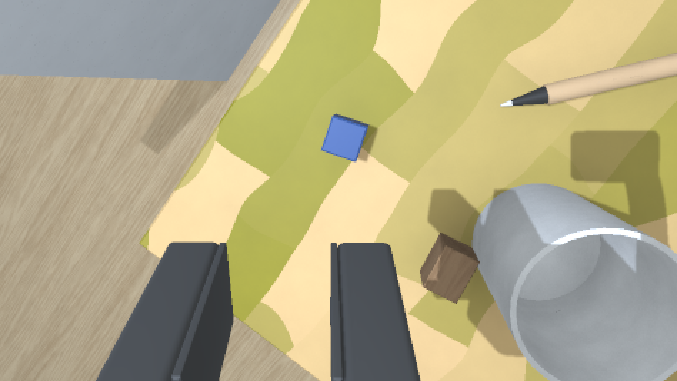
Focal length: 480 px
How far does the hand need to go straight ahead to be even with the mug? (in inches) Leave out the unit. 7.3
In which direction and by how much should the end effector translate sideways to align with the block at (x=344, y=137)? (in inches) 0.9 right
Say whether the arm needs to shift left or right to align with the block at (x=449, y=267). right
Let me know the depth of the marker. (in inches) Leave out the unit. 12.1
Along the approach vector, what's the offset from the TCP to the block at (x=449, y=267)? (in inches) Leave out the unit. 7.2
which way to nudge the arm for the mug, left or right right
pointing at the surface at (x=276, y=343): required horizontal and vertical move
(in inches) 1.1 left, then 8.8 down
